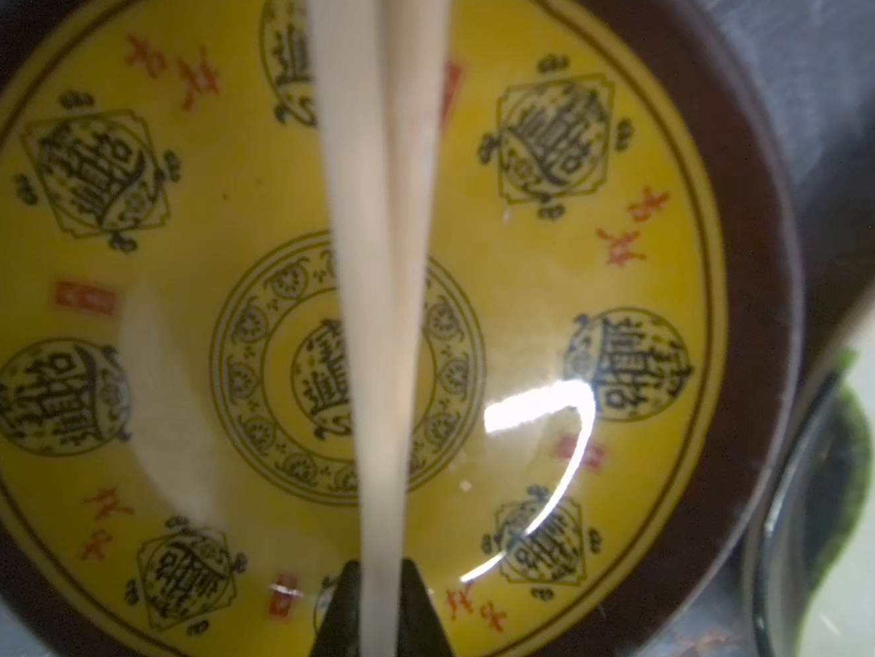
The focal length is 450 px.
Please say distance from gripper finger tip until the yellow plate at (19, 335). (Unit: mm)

82 mm

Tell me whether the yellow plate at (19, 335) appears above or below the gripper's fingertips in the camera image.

above

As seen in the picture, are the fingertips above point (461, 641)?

yes

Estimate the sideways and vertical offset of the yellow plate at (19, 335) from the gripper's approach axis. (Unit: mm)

63 mm left / 51 mm up

